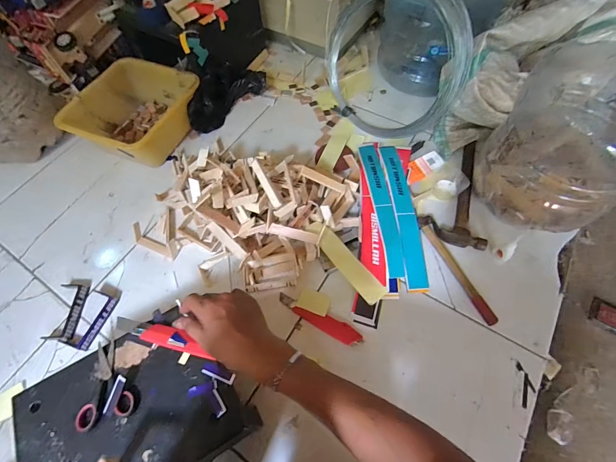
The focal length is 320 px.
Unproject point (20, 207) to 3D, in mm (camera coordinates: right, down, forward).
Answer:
(-705, -59, 764)

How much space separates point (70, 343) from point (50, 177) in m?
0.446

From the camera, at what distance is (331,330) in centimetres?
59.8

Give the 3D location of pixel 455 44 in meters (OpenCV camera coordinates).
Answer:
(0.296, -0.376, 0.629)

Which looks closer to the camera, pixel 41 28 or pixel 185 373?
pixel 185 373

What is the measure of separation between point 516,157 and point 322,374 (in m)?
0.535

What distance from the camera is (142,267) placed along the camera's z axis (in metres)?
0.672

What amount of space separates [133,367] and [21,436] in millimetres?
154

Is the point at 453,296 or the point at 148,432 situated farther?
the point at 453,296

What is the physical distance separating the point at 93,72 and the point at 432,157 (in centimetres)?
90.7

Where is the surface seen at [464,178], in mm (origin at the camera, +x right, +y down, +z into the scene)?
(343, -117, 702)

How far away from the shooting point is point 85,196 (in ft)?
2.508

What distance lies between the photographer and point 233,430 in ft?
1.378

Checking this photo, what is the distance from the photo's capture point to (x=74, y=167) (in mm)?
789

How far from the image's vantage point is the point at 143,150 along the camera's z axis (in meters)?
0.727

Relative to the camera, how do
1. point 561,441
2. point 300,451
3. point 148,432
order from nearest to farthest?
point 148,432 < point 300,451 < point 561,441

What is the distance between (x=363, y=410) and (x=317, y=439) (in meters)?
0.237

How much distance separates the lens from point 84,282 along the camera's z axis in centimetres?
66.5

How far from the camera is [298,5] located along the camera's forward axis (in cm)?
82.2

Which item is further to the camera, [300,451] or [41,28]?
[41,28]

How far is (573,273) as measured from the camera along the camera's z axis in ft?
2.417

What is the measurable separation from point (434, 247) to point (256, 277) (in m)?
0.369

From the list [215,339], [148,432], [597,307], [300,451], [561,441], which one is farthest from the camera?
[597,307]
